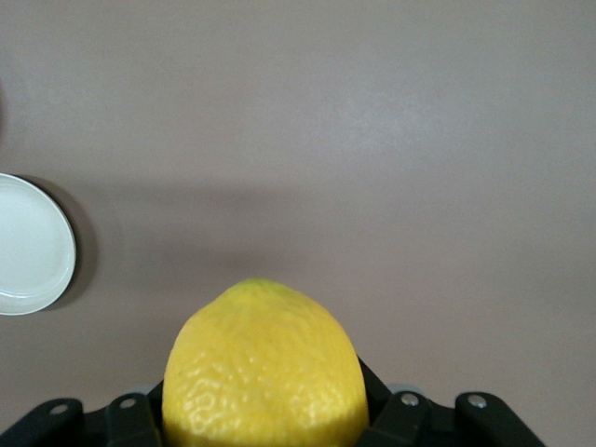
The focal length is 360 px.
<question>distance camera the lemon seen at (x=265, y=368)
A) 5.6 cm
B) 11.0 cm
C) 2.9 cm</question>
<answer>B</answer>
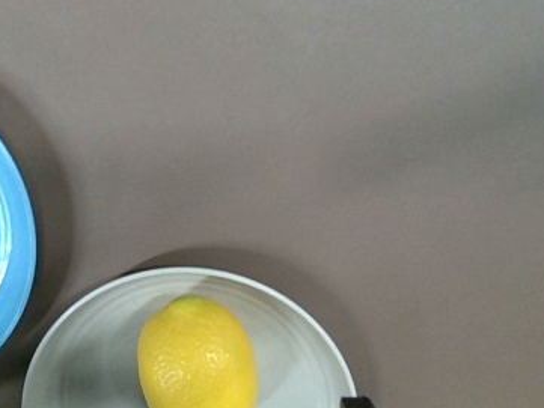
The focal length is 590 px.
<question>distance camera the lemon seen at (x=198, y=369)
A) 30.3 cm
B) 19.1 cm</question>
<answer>A</answer>
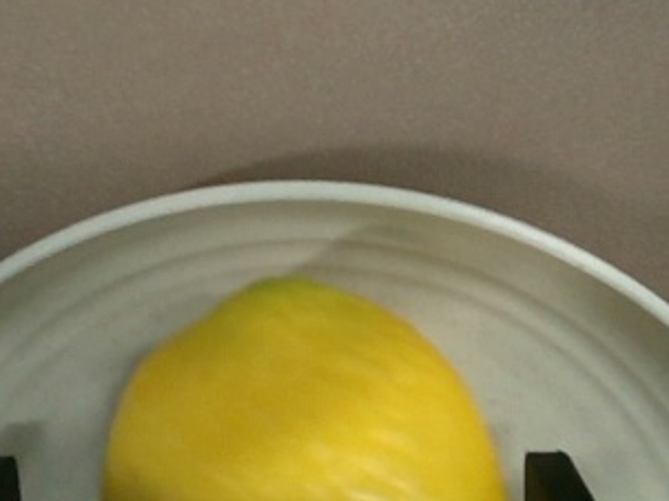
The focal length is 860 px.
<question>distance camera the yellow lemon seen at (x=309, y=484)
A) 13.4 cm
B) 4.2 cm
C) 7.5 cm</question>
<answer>A</answer>
